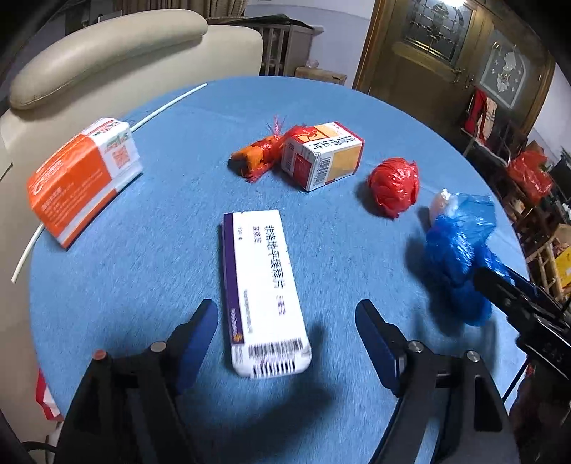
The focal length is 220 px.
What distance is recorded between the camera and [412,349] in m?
0.07

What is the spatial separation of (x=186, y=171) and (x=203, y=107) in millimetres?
202

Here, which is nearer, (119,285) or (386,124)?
(119,285)

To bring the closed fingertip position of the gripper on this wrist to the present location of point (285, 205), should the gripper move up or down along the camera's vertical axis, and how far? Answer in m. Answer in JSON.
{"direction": "up", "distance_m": 0.073}

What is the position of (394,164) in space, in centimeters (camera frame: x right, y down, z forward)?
(12.2, -8.7, 20.5)

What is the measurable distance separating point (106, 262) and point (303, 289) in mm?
175

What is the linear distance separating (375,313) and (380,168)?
0.578ft

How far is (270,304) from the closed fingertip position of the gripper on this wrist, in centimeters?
0.7

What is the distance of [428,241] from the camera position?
177mm

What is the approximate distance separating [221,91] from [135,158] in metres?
0.31

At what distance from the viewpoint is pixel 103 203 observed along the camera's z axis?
17.1cm

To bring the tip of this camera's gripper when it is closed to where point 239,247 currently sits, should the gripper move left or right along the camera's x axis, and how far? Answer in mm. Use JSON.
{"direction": "left", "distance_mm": 30}

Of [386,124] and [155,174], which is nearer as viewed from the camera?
[155,174]

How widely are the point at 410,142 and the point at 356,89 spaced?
7.406 feet

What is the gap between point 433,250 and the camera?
0.559ft

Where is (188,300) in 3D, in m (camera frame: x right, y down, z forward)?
(-0.069, 0.040, 0.146)

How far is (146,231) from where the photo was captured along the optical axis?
17.3cm

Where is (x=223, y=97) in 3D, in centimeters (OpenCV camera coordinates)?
(-12.1, -30.0, 36.0)

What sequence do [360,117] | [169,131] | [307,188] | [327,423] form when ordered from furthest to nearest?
[360,117] > [169,131] > [307,188] > [327,423]

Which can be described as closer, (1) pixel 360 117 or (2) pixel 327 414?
(2) pixel 327 414

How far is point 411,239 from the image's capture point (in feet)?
0.68

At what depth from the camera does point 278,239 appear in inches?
6.27

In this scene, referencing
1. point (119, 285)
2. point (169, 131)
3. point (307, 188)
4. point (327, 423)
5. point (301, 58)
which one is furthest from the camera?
point (301, 58)

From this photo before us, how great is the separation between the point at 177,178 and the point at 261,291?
0.16m

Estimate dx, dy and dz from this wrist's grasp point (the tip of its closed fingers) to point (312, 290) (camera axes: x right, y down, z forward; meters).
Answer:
(0.022, -0.001, 0.033)

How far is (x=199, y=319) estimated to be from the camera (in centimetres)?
9.1

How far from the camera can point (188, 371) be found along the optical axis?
70mm
